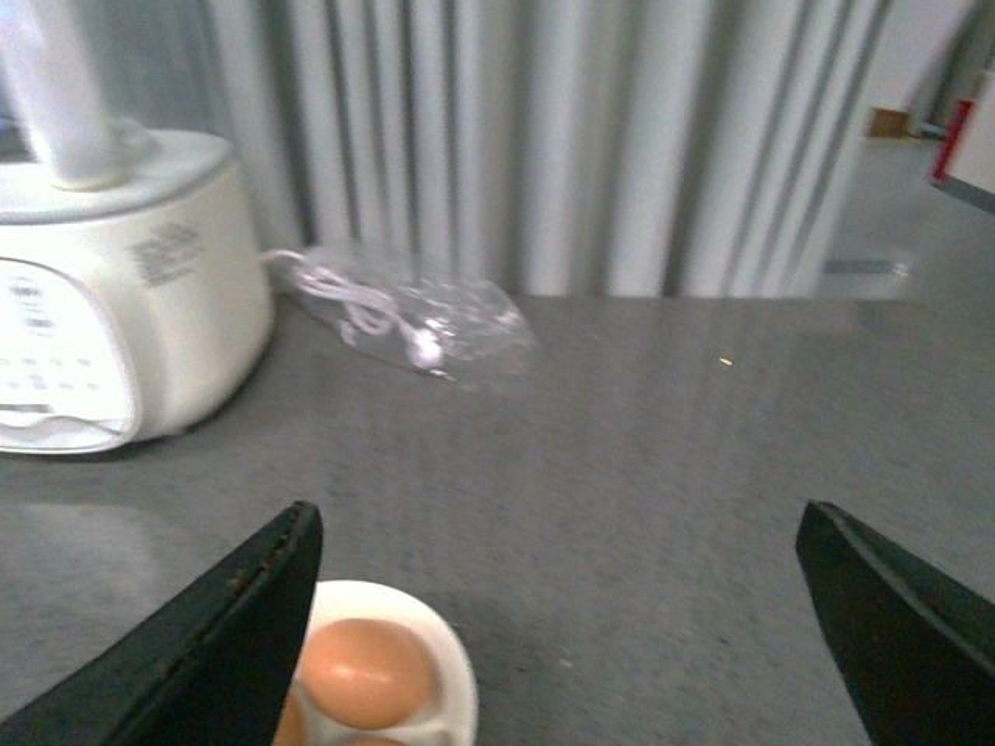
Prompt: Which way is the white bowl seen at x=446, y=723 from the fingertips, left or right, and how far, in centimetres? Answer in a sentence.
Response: Lining my fingers up with the white bowl seen at x=446, y=723 takes a sideways move of 3.0 centimetres left.

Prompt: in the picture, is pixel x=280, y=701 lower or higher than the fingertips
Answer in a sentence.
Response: In the picture, pixel x=280, y=701 appears lower than the fingertips.

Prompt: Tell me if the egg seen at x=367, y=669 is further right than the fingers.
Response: no

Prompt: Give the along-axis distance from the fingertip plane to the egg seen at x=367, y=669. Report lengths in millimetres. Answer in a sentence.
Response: The egg seen at x=367, y=669 lies ahead of the gripper tips, along the gripper axis, by 83 millimetres.

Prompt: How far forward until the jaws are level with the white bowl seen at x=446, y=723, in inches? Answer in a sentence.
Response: In the pointing direction, the distance still to close between the jaws and the white bowl seen at x=446, y=723 is 2.9 inches.

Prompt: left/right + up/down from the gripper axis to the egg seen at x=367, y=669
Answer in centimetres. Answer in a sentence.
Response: In the gripper's frame, pointing the fingers straight at the egg seen at x=367, y=669 calls for a shift of 6.2 centimetres left and 15.9 centimetres down.

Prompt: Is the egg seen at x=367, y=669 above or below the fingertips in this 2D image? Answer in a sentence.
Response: The egg seen at x=367, y=669 appears below the fingertips in the 2D image.

